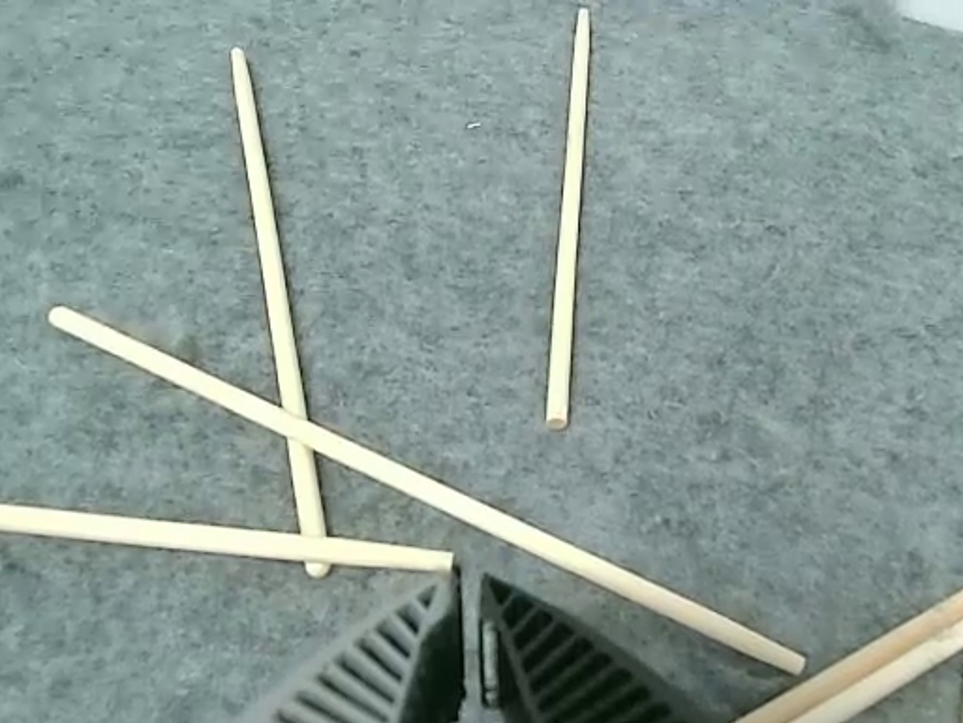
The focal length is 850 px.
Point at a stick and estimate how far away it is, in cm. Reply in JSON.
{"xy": [173, 370], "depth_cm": 20.9}
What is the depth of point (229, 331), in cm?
21.9
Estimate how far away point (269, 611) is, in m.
0.181
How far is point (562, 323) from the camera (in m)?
0.236
